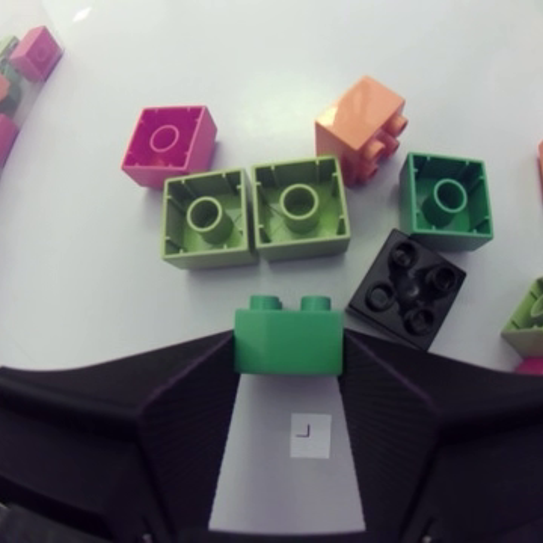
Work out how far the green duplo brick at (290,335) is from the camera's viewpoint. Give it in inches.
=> 3.7 in
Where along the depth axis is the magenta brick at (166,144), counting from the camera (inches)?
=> 5.4 in
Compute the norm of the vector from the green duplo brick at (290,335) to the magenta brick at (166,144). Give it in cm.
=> 9.7 cm
